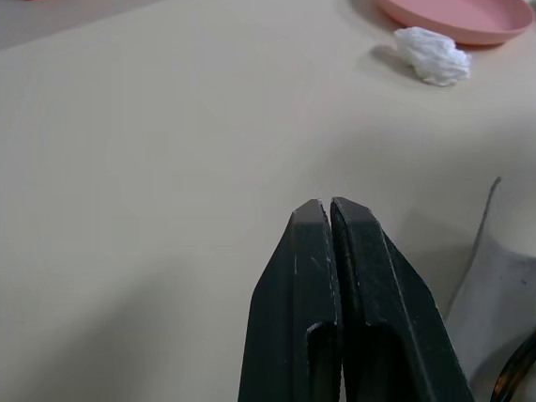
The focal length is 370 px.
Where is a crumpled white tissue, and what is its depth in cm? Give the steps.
Position in the image: (434, 55)
Endpoints: (402, 29), (459, 80)
Span in the image = √((459 - 402)² + (80 - 29)²) = 76 px
True span ≈ 6.8 cm
Depth = focal length × true span / span in the image = 370 × 6.8 / 76 = 33.1 cm
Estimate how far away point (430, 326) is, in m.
0.060
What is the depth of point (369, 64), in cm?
33.0
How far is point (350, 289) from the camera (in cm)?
6.4
